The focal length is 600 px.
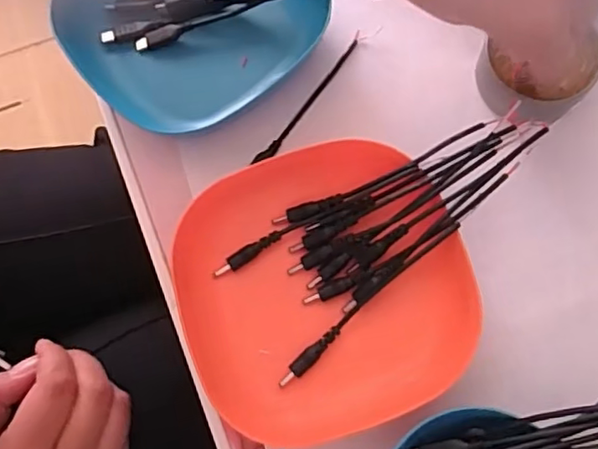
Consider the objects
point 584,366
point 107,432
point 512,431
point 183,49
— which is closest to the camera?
point 512,431

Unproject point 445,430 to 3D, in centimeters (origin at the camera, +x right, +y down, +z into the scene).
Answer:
(7.0, 9.7, 27.8)

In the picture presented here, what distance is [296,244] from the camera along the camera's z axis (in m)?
0.321

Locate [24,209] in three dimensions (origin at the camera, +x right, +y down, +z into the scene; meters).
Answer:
(-0.176, -0.010, 0.399)

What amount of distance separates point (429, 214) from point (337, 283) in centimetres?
6.0

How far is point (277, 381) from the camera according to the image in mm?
303

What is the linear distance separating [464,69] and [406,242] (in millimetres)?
119

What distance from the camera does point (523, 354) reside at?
0.982ft

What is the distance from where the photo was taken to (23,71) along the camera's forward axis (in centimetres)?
99.6

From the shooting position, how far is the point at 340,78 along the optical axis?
1.173 feet

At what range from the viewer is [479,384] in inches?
11.63

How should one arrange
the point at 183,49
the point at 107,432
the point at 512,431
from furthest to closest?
the point at 183,49
the point at 107,432
the point at 512,431

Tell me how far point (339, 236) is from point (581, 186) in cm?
13.7

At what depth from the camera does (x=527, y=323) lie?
0.996ft

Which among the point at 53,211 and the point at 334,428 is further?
the point at 53,211

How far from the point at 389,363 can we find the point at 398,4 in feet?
0.671

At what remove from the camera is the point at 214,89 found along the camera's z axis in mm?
358

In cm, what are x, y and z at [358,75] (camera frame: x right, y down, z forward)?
(3.6, -8.8, 35.6)

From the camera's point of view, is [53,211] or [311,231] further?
[53,211]

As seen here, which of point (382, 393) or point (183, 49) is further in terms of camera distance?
point (183, 49)

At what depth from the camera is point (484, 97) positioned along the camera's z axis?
13.73 inches

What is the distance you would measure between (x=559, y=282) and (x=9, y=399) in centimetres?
29.7

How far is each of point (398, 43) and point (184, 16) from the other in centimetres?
12.7
